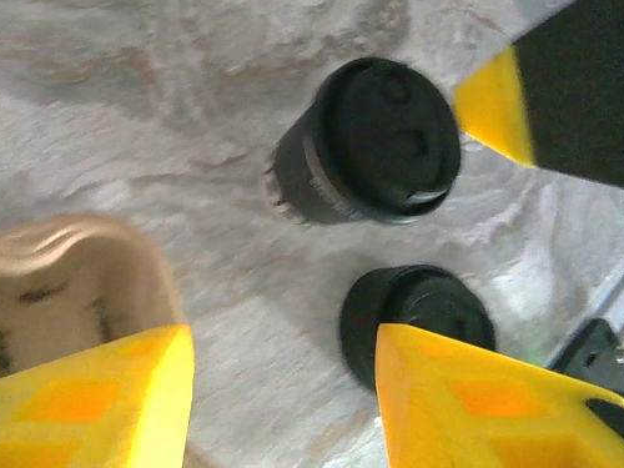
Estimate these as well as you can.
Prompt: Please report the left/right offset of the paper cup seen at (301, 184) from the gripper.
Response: right by 1.0 centimetres

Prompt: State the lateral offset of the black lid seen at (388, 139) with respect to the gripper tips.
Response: right by 5.1 centimetres

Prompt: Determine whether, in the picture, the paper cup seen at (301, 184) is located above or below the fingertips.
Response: above

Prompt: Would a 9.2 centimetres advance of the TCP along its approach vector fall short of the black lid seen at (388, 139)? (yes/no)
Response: yes

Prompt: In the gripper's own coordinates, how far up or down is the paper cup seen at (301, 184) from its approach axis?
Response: down by 5.2 centimetres

